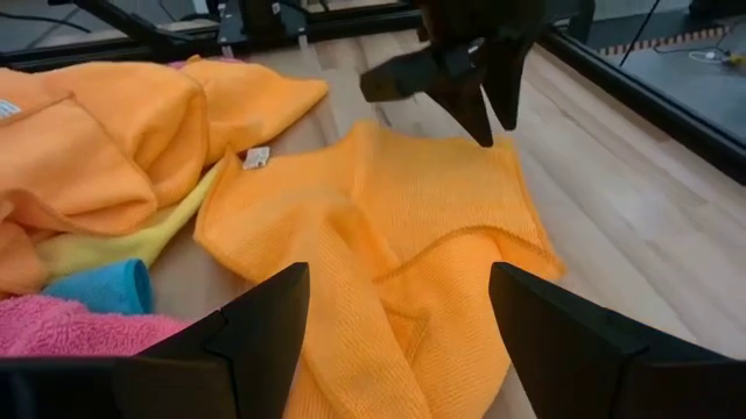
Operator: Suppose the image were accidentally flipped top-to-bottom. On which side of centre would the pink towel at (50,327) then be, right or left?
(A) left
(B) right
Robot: (A)
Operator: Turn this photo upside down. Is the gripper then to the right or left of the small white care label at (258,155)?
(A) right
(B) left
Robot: (B)
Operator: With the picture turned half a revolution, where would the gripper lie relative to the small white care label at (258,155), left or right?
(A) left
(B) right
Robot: (A)
